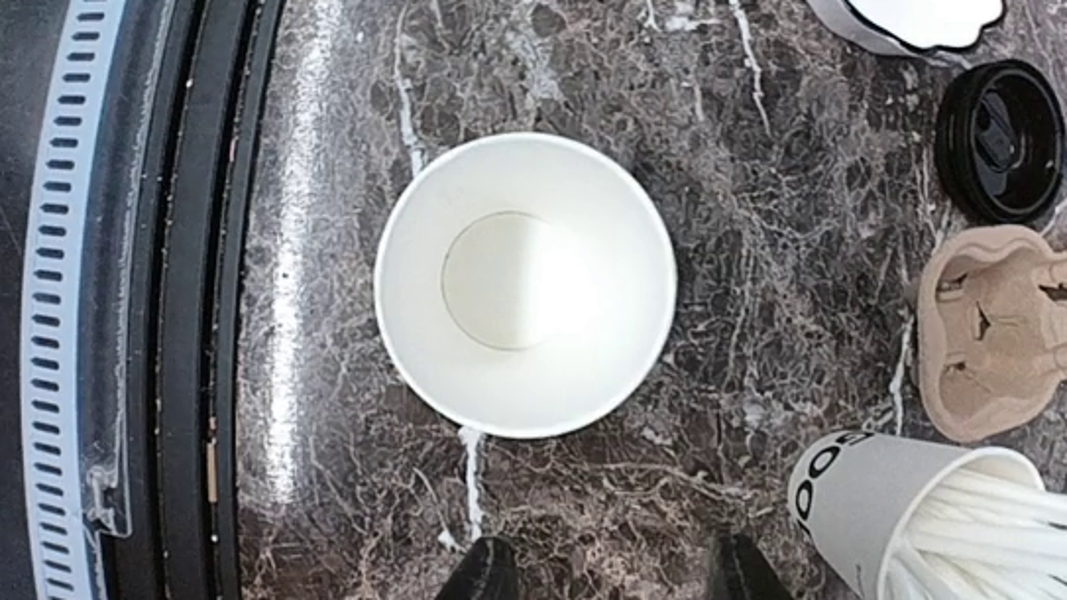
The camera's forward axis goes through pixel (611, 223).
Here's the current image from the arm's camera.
Question: xyz of the black lid relative to the camera, in inches, axes x right, y down, z forward.
Answer: [8.8, -2.2, 13.3]

Question: Where would the cup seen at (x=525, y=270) be in the camera's coordinate system (x right, y down, z forward)? Give x, y, z in inches.
Answer: [-1.5, 0.8, 11.7]

